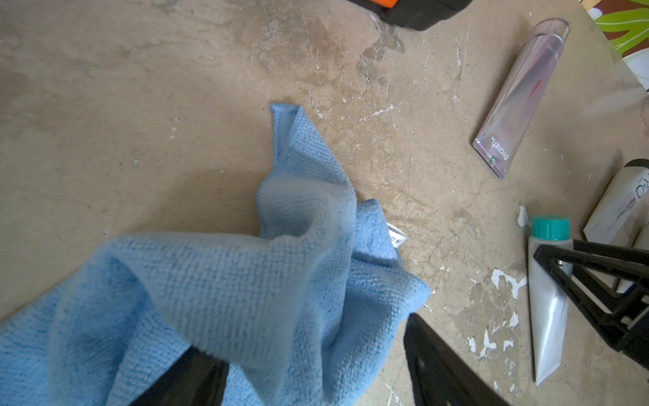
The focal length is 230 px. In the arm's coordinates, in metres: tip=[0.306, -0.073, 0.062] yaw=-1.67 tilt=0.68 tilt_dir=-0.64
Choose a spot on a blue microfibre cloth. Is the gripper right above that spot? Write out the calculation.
Blue microfibre cloth: pixel (233, 289)
Going straight down, the gripper lands at: (290, 293)
Gap right in the picture ≈ -0.035 m
Gap up in the picture ≈ 0.022 m
Picture right, in the arm's axes = (cos(yaw), sin(yaw)) = (cos(-1.67), sin(-1.67)) = (-0.099, -0.995)
Picture up, in the arm's axes = (-sin(yaw), cos(yaw)) = (0.995, -0.099)
Move = gap right × picture right + gap up × picture up = -0.035 × (-0.099, -0.995) + 0.022 × (0.995, -0.099) = (0.025, 0.033) m
Goal = tip + move = (0.306, -0.073) + (0.025, 0.033) = (0.331, -0.040) m
Length of the move = √(0.025² + 0.033²) = 0.041 m
Lined up (within 0.02 m)? 0.041 ≥ 0.02, so no
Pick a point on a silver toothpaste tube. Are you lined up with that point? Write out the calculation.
Silver toothpaste tube: pixel (499, 138)
Going straight down, the gripper lands at: (290, 293)
Gap right in the picture ≈ 0.199 m
Gap up in the picture ≈ 0.116 m
Picture right, in the arm's axes = (cos(yaw), sin(yaw)) = (cos(-1.67), sin(-1.67)) = (-0.099, -0.995)
Picture up, in the arm's axes = (-sin(yaw), cos(yaw)) = (0.995, -0.099)
Move = gap right × picture right + gap up × picture up = 0.199 × (-0.099, -0.995) + 0.116 × (0.995, -0.099) = (0.096, -0.209) m
Goal = tip + move = (0.306, -0.073) + (0.096, -0.209) = (0.402, -0.282) m
Length of the move = √(0.096² + (-0.209)²) = 0.230 m
Lined up (within 0.02 m)? 0.230 ≥ 0.02, so no
